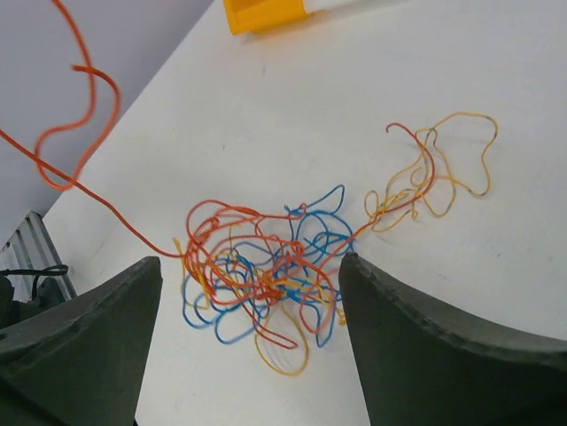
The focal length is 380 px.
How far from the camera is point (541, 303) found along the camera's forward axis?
24.8cm

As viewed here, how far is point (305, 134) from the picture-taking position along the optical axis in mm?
417

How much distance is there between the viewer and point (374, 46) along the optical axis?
42.7 centimetres

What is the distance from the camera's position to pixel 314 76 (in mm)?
454

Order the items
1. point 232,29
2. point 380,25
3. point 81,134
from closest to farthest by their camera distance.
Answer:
point 380,25 < point 232,29 < point 81,134

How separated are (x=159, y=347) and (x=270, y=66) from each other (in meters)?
0.371

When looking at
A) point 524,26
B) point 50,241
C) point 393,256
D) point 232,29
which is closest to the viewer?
point 393,256

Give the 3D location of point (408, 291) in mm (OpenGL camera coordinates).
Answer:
(33, -21, -105)

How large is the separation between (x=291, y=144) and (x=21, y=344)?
1.230ft

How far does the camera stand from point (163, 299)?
0.408m

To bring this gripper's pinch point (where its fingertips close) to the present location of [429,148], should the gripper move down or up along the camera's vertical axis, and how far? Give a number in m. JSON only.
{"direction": "up", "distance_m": 0.074}

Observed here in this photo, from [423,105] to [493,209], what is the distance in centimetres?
12.2

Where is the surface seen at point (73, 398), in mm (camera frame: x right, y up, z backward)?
(-42, -38, -73)

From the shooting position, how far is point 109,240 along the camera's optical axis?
510 millimetres

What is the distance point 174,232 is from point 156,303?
0.324 metres

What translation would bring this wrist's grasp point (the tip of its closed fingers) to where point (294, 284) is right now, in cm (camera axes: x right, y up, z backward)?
(2.2, -4.4, -18.9)

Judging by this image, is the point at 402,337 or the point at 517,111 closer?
the point at 402,337

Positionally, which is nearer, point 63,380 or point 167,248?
point 63,380

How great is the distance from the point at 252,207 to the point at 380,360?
0.309 metres

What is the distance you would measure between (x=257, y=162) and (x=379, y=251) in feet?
0.600

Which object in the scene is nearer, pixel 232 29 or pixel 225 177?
pixel 225 177

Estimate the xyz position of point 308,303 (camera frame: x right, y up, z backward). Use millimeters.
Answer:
(21, -76, -324)

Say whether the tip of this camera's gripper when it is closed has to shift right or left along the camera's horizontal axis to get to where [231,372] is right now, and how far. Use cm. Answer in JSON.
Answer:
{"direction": "left", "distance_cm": 3.2}

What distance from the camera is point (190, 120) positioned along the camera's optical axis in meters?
0.547

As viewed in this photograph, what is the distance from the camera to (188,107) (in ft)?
1.859

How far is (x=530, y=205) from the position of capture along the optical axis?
0.277 m

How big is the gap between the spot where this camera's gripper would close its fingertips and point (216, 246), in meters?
0.265
